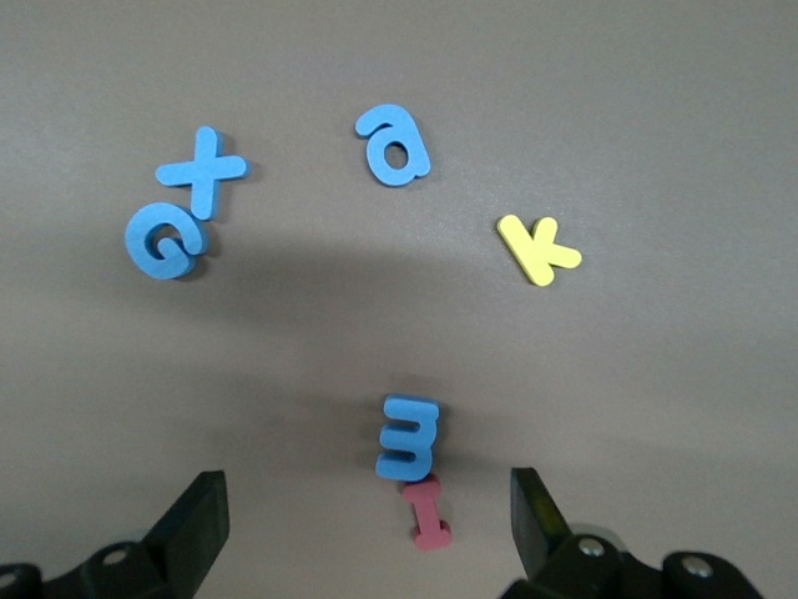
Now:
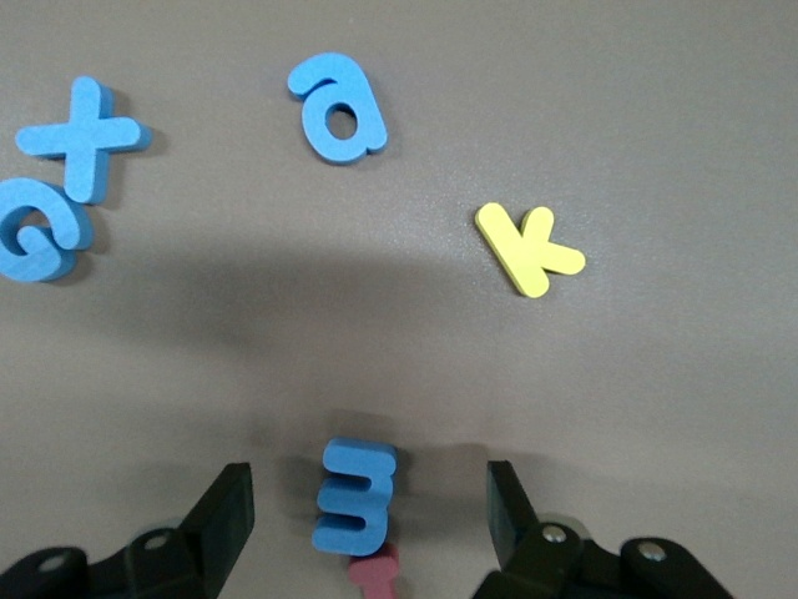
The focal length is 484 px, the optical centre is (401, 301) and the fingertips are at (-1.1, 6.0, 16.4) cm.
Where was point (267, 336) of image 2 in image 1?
[340, 317]
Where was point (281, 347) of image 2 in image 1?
[350, 325]
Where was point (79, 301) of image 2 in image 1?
[199, 292]
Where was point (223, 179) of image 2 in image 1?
[305, 199]
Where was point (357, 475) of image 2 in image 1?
[409, 421]
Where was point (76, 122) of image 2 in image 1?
[199, 160]
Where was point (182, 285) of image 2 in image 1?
[274, 279]
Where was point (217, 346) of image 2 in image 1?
[302, 325]
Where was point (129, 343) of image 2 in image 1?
[235, 324]
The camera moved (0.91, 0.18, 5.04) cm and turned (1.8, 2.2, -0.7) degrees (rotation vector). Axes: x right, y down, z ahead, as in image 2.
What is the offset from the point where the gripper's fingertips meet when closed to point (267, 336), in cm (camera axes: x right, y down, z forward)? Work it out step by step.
Match in image 1: (340, 317)
Lens distortion: small
Without the rotation = (340, 317) rotated by (-1.8, -2.2, 0.7) degrees = (321, 332)
Parallax in x = 321 - 267 = 54 px
Pixels from centre = 321 - 401 = -80 px
Depth = (focal length * move right - pixels from centre * move ahead) / parallax = (484 * 0.91 - (-80) * 5.04) / 54 = (440.44 - (-403.2)) / 54 = 843.64 / 54 = 15.6 cm
Right of the camera = (x - centre x) * depth / focal length = (267 - 401) * 15.6 / 484 = -4.3 cm
Down from the camera = (y - centre y) * depth / focal length = (336 - 301) * 15.6 / 484 = 1.1 cm
Offset = (right, down, depth) - fingertips = (-4.3, 1.1, 15.6) - (-1.1, 6.0, 16.4) = (-3.2, -4.9, -0.8) cm
Would closing now pinch that exact spot? no
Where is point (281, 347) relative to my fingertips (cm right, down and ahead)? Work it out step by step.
Match in image 1: (350, 325)
Lens distortion: small
Without the rotation = (350, 325) rotated by (-1.8, -2.2, 0.7) degrees = (331, 340)
Parallax in x = 331 - 281 = 50 px
Pixels from centre = 331 - 401 = -70 px
Depth = (focal length * move right - pixels from centre * move ahead) / parallax = (484 * 0.91 - (-70) * 5.04) / 50 = (440.44 - (-352.8)) / 50 = 793.24 / 50 = 15.9 cm
Right of the camera = (x - centre x) * depth / focal length = (281 - 401) * 15.9 / 484 = -3.9 cm
Down from the camera = (y - centre y) * depth / focal length = (347 - 301) * 15.9 / 484 = 1.5 cm
Offset = (right, down, depth) - fingertips = (-3.9, 1.5, 15.9) - (-1.1, 6.0, 16.4) = (-2.8, -4.5, -0.5) cm
Would closing now pinch that exact spot? no
